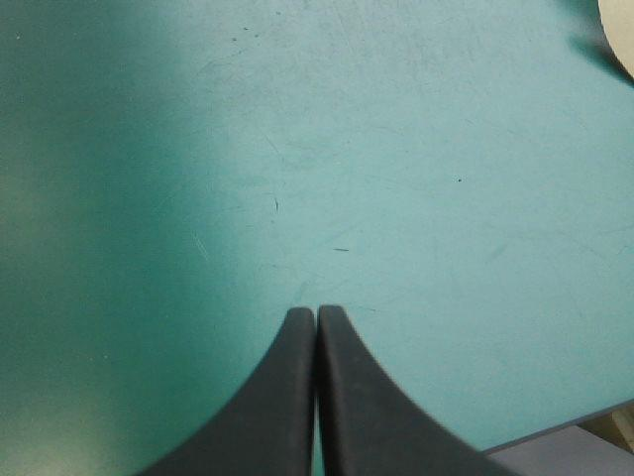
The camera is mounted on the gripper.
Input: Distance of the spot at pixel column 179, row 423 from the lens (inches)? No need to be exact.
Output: approx. 10 inches
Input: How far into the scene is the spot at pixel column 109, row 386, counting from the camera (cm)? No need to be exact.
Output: approx. 26 centimetres
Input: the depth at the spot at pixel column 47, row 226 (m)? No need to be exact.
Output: approx. 0.29 metres
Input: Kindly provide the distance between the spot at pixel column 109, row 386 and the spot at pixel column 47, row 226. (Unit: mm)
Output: approx. 103 millimetres
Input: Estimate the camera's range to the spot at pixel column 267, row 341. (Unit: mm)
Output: approx. 278 millimetres
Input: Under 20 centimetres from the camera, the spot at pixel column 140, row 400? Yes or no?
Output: no
